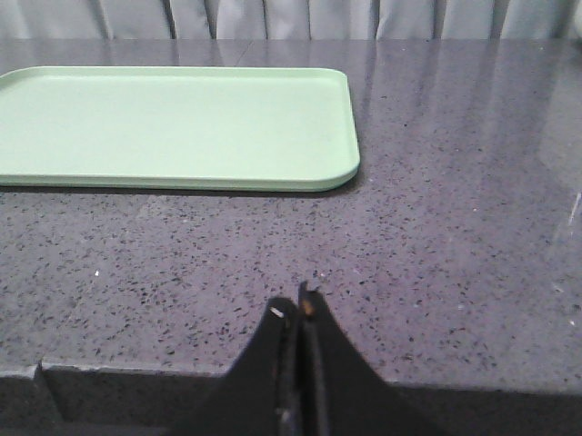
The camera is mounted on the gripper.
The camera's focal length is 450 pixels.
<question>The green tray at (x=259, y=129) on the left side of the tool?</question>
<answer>yes</answer>
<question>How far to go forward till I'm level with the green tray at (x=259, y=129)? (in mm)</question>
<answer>289</answer>
